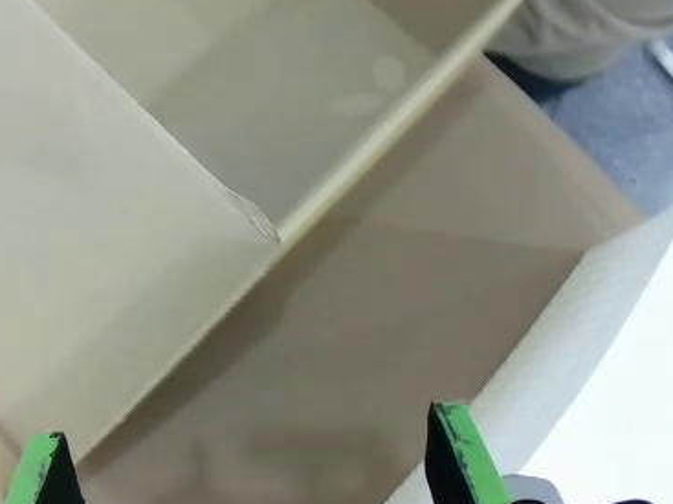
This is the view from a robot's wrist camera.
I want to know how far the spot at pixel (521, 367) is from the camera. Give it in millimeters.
385 millimeters

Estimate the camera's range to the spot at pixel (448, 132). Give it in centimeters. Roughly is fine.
44 centimeters

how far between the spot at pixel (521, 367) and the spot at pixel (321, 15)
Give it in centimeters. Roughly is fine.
26 centimeters

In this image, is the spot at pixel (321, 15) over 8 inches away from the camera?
yes

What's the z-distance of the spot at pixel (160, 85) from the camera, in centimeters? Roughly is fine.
41 centimeters

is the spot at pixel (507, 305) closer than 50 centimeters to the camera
yes

